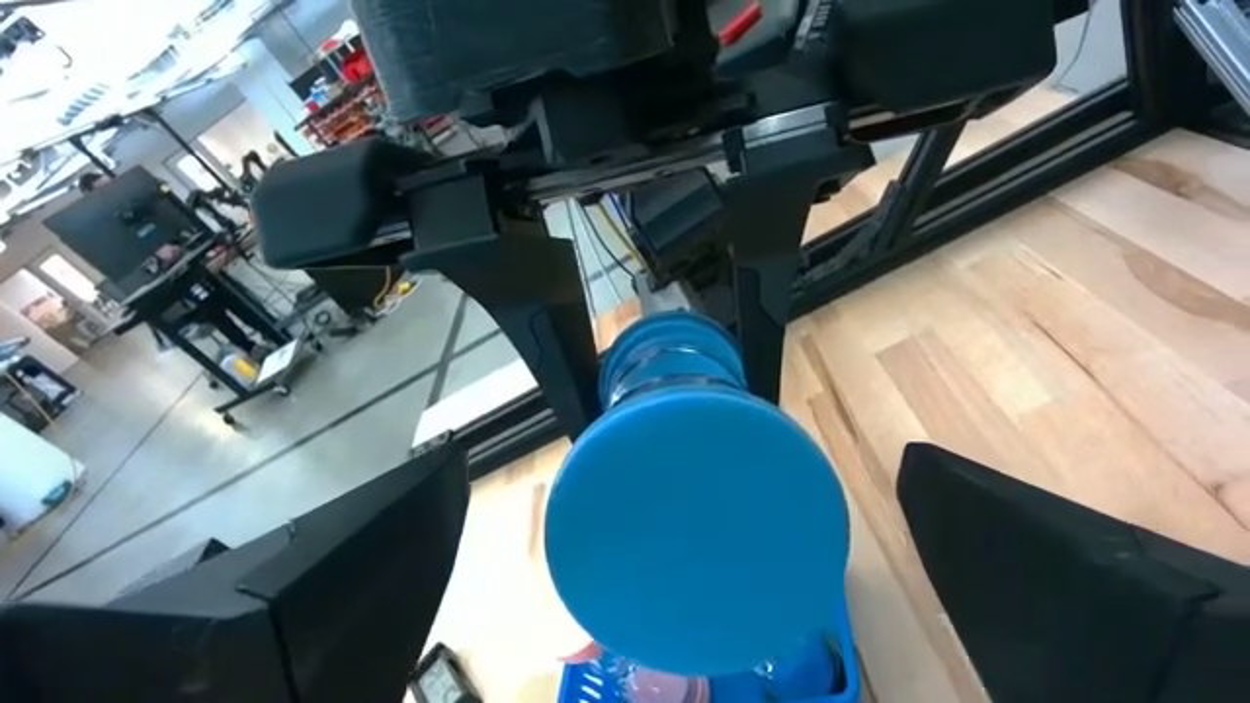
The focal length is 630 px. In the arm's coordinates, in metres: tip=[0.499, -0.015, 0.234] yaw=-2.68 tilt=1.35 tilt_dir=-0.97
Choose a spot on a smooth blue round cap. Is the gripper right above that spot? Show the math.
Smooth blue round cap: pixel (700, 534)
Going straight down, the gripper lands: below the picture
Error right in the picture ≈ 0.003 m
Error up in the picture ≈ -0.021 m (measured in the arm's xy plane; from this camera angle, the point appears above the landing spot)
Picture right, in the arm's axes = (cos(yaw), sin(yaw)) = (cos(-2.68), sin(-2.68)) = (-0.895, -0.445)
Picture up, in the arm's axes = (-sin(yaw), cos(yaw)) = (0.445, -0.895)
Move = error right × picture right + error up × picture up = 0.003 × (-0.895, -0.445) + (-0.021) × (0.445, -0.895) = (-0.012, 0.017) m
Goal = tip + move = (0.499, -0.015) + (-0.012, 0.017) = (0.487, 0.002) m
Length of the move = √((-0.012)² + 0.017²) = 0.021 m
Lined up (within 0.02 m)? 0.021 ≥ 0.02, so no
